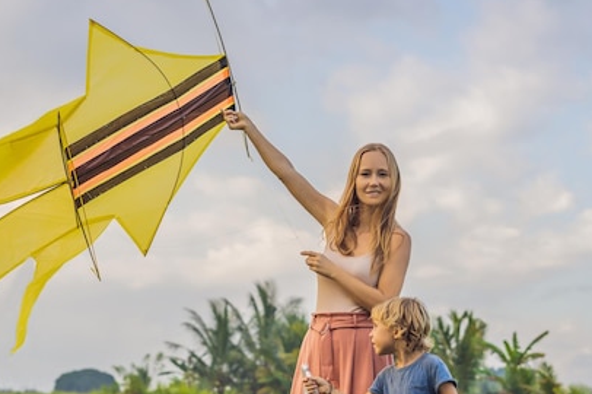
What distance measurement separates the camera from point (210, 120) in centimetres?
484

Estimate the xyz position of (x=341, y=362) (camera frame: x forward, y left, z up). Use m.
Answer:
(3.85, -0.20, -0.73)

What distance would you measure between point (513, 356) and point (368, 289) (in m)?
31.5

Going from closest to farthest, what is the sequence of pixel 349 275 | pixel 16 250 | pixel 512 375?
pixel 349 275, pixel 16 250, pixel 512 375

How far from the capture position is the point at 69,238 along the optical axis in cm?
467

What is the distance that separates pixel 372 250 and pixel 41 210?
1.82 m

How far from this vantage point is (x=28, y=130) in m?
4.55

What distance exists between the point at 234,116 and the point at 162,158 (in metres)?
0.50

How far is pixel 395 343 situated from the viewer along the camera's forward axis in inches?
142

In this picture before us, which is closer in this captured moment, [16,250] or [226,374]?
[16,250]

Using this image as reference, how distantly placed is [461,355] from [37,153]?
29460 millimetres

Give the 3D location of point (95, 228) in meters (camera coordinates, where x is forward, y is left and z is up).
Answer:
(4.74, 1.07, -0.17)

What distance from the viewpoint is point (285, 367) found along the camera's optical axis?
111 feet

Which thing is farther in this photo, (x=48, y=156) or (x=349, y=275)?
(x=48, y=156)

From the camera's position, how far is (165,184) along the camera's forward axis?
4866 mm

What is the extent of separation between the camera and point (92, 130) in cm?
468

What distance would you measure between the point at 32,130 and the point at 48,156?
15 centimetres

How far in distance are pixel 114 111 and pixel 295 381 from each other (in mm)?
1766

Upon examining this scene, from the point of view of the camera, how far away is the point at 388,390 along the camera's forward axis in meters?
3.62

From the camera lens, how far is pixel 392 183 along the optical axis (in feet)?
12.9

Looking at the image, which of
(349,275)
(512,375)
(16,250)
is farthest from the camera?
(512,375)

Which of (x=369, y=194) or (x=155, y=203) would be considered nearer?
(x=369, y=194)

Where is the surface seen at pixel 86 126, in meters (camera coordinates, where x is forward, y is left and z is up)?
(4.67, 1.09, 0.37)
